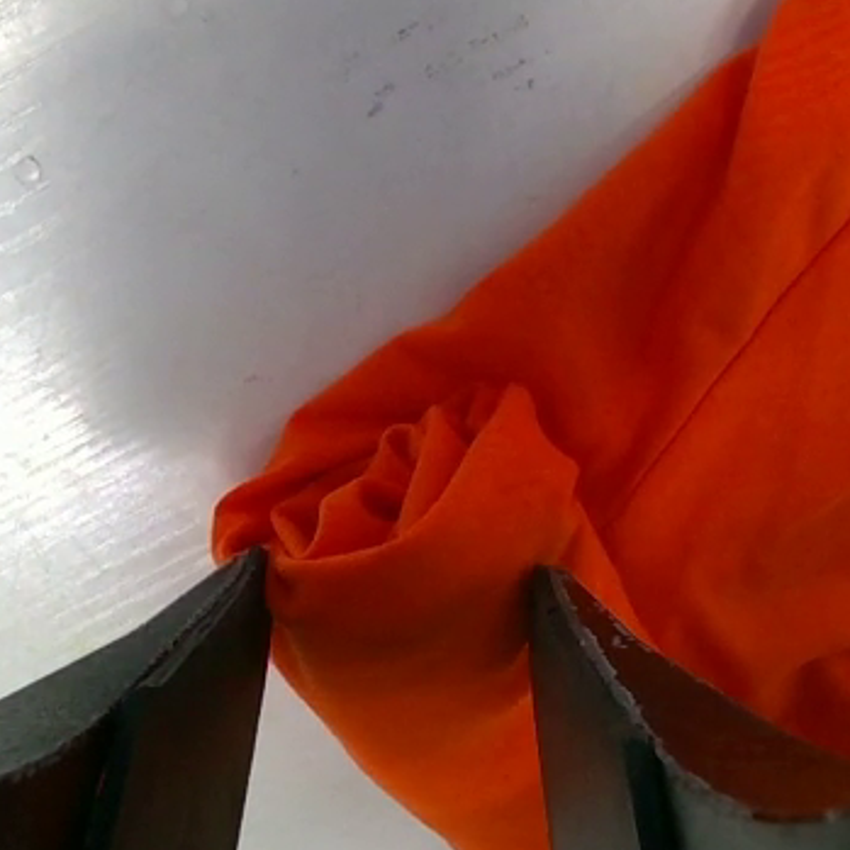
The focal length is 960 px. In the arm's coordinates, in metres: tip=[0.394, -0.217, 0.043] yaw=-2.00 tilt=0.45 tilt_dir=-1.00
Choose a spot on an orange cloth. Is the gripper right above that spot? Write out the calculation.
Orange cloth: pixel (848, 390)
Spot straight below the gripper: (399, 582)
Gap right in the image ≈ 0.083 m
Gap up in the image ≈ 0.019 m
Image right, in the arm's axes = (cos(yaw), sin(yaw)) = (cos(-2.00), sin(-2.00)) = (-0.416, -0.909)
Image up, in the arm's axes = (-sin(yaw), cos(yaw)) = (0.909, -0.416)
Move = gap right * image right + gap up * image up = 0.083 * (-0.416, -0.909) + 0.019 * (0.909, -0.416) = (-0.017, -0.083) m
New position = tip + move = (0.394, -0.217) + (-0.017, -0.083) = (0.377, -0.300) m
Length of the move = sqrt((-0.017)^2 + (-0.083)^2) = 0.085 m
Lined up (within 0.02 m)? 0.085 >= 0.02, so no
